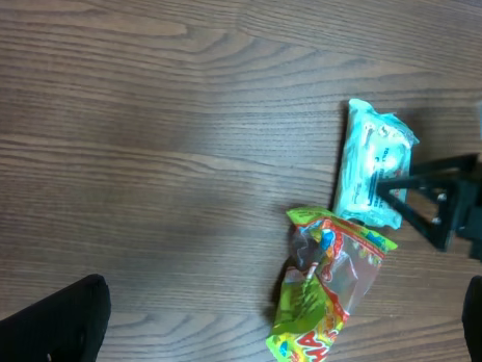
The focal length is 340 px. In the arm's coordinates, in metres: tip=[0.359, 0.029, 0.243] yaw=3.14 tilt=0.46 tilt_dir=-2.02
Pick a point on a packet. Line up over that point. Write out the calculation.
Packet: pixel (380, 138)
Where the gripper would land: (228, 198)
Error right in the image ≈ 0.148 m
Error up in the image ≈ 0.061 m
Image right, in the arm's axes = (cos(yaw), sin(yaw)) = (cos(3.14), sin(3.14)) = (-1.000, 0.002)
Image up, in the arm's axes = (-sin(yaw), cos(yaw)) = (-0.002, -1.000)
Move = error right × image right + error up × image up = 0.148 × (-1.000, 0.002) + 0.061 × (-0.002, -1.000) = (-0.148, -0.061) m
New position = tip + move = (0.359, 0.029) + (-0.148, -0.061) = (0.211, -0.032) m
Length of the move = √((-0.148)² + (-0.061)²) = 0.160 m
Already lined up (within 0.02 m)? 0.160 ≥ 0.02, so no
